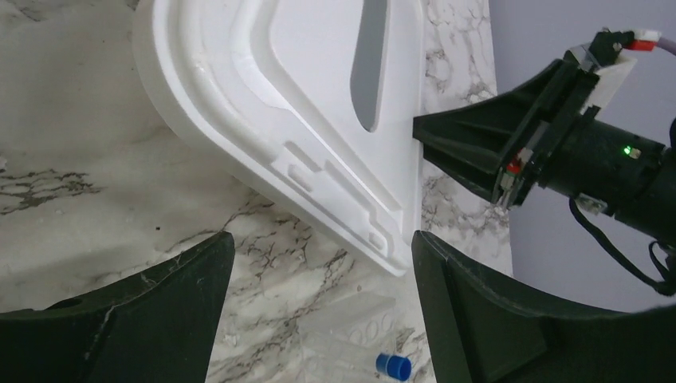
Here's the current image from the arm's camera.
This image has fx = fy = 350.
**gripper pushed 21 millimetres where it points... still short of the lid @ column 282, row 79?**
yes

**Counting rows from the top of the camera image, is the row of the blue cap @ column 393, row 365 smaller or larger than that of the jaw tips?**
larger

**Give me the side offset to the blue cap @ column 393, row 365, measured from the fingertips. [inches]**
right: 1.5

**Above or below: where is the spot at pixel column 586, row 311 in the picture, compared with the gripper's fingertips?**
below

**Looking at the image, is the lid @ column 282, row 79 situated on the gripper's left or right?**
left

